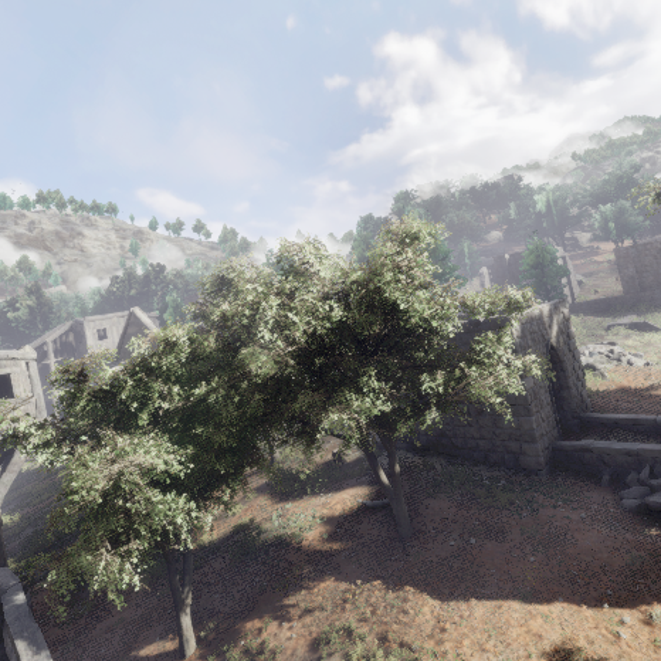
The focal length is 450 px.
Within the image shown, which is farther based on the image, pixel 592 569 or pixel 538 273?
pixel 538 273

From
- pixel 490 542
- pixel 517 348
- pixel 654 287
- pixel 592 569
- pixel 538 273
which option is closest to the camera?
pixel 592 569

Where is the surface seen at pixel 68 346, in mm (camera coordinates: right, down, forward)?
(-22644, 1279, 38711)

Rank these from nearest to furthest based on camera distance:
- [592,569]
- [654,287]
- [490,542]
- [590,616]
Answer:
[590,616] < [592,569] < [490,542] < [654,287]

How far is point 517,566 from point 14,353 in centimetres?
1850

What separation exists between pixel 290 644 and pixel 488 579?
15.1 ft

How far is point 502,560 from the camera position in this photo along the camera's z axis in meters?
11.2

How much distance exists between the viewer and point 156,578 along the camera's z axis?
1565 centimetres

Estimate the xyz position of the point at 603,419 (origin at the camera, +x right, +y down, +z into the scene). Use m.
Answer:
(10.20, 3.22, 17.79)

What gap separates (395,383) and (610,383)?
1548 centimetres

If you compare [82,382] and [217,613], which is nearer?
[82,382]

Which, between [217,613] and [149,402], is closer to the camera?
[149,402]

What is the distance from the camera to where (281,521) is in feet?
51.3

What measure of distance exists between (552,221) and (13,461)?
8315cm

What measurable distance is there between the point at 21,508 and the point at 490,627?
26.3 metres

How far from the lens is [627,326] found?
1319 inches

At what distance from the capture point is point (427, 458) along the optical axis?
17341 millimetres

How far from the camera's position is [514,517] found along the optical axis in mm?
12896

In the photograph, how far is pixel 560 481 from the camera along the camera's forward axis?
1493 centimetres

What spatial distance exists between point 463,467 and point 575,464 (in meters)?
3.87

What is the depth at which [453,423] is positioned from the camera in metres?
17.3

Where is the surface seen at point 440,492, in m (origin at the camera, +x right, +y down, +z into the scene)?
(3.35, 4.91, 14.64)

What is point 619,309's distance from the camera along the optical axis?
42051 millimetres
